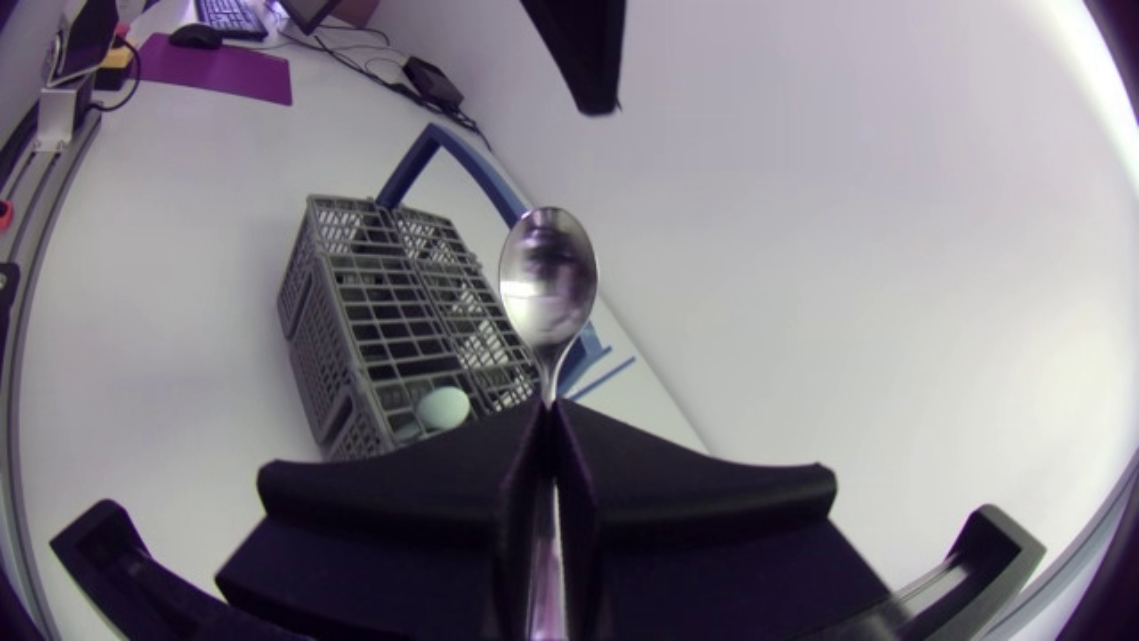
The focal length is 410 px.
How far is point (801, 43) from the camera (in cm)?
54.8
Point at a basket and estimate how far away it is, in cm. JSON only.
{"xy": [397, 328], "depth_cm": 24.1}
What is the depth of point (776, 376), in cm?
61.7
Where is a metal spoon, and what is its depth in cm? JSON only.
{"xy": [547, 264], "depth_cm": 11.7}
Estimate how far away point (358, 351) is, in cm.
20.7
